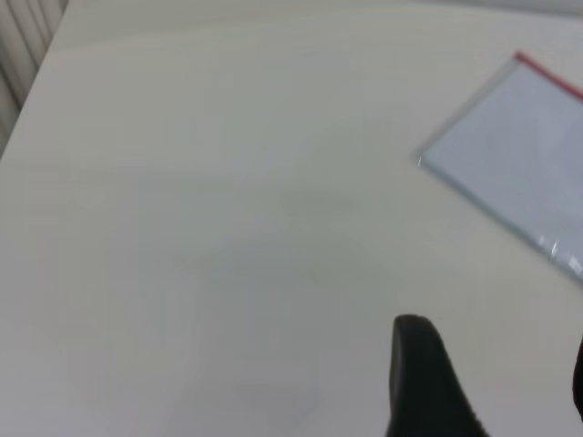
For this image, determine the depth of pixel (103,224). Reply in plain English.
=> The picture puts pixel (103,224) at a depth of 0.568 m.
camera to pixel (223,58) distance pls
Reply in plain English.
=> The camera is separated from pixel (223,58) by 0.689 m.
Length of the straight line joining pixel (223,58) and pixel (452,169)? Reply in plain English.
=> Between pixel (223,58) and pixel (452,169), the distance is 0.307 m.
Please verify whether the lens is less than 0.3 m from pixel (310,71). Write 1 for yes and 0 for no.
=> 0
Which object, pixel (97,262) or pixel (452,169), has more distance to the camera? Reply in plain English.
=> Between pixel (97,262) and pixel (452,169), the greater distance from the camera belongs to pixel (452,169).
Straight-line distance, pixel (310,71) to pixel (103,224)? Reply in plain English.
=> Straight-line distance, pixel (310,71) to pixel (103,224): 0.308 m.
Compute the depth of pixel (163,326) in camera coordinates. Reply in plain English.
=> Measured from the camera, pixel (163,326) is 0.522 m away.
What's the depth of pixel (509,397) in this frame? Reply in plain English.
=> Looking through the camera, pixel (509,397) is about 0.515 m away.
